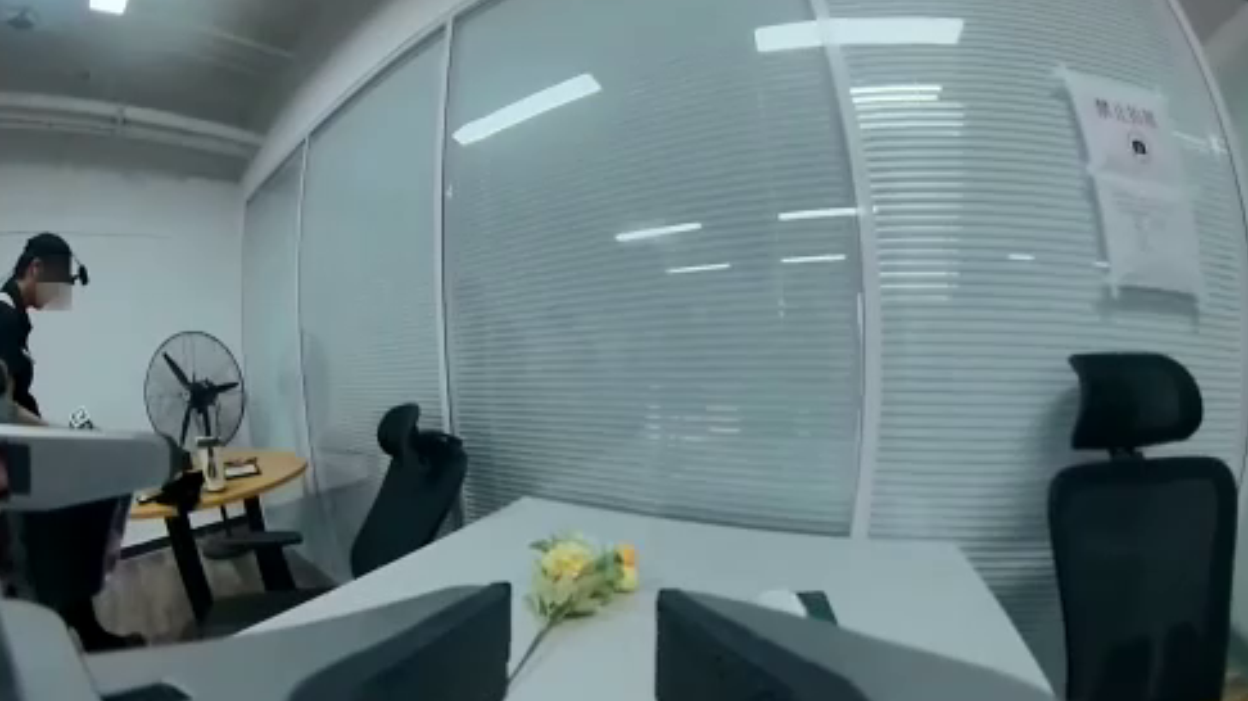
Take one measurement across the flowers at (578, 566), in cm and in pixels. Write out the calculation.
Real size ≈ 11.8 cm
Edge pixels: (573, 534), (587, 615)
Size in the image = √((587 - 573)² + (615 - 534)²) = 82 px
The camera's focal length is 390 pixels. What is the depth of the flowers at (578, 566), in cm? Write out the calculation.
Distance from the camera = focal length · real size / size in the image = 390 · 11.8 / 82 = 56.1 cm
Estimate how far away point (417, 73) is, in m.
1.105
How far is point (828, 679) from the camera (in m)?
0.056
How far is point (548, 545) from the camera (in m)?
0.573
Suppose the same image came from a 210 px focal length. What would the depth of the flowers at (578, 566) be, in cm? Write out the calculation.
Distance from the camera = focal length · real size / size in the image = 210 · 11.8 / 82 = 30.2 cm
